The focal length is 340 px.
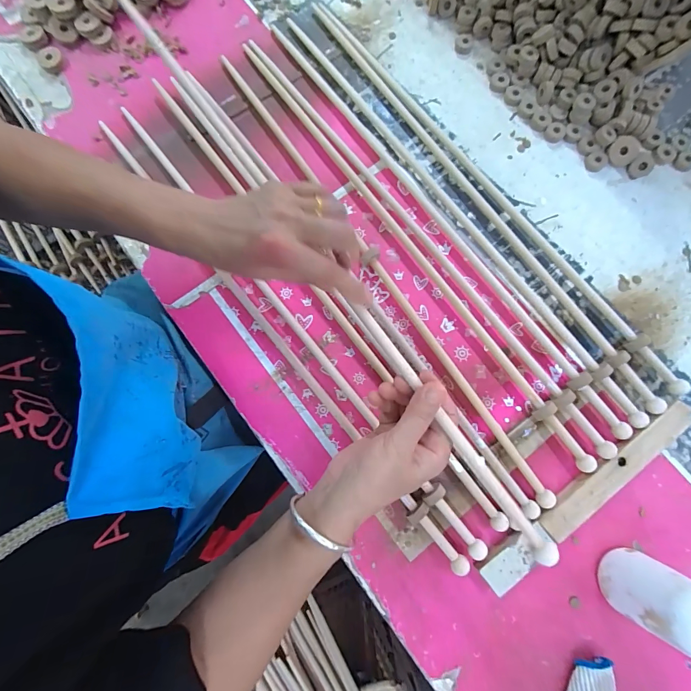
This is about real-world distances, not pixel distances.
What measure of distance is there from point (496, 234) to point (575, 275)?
10.8 cm

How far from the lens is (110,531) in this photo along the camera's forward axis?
0.21 meters

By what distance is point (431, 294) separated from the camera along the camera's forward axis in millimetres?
424

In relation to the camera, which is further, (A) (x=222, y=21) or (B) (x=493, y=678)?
(A) (x=222, y=21)

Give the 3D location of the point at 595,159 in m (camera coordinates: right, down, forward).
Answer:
(0.330, -0.245, 0.447)

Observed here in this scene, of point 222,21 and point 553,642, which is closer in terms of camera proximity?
point 553,642

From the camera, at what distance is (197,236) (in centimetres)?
27.7

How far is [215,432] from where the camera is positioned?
1.280 feet

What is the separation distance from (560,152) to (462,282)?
23.1 cm

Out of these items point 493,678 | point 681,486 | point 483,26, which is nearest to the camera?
point 493,678

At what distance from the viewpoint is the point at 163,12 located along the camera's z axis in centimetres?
50.2

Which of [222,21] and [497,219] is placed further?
[222,21]

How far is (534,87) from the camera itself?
1.540 feet

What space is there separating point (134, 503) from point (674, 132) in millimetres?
725

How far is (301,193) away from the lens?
27.7cm

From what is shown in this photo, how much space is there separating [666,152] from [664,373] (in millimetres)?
296

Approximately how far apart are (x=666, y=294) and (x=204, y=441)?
0.58 metres

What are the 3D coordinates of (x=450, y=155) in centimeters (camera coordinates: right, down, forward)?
(14.2, -25.6, 45.7)

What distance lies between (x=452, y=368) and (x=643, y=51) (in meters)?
0.45

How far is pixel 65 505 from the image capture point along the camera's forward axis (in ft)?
0.57

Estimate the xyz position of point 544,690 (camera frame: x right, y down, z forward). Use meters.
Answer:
(0.197, 0.340, 0.335)

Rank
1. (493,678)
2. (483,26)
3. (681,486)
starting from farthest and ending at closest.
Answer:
(483,26), (681,486), (493,678)

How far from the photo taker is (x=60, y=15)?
478 millimetres
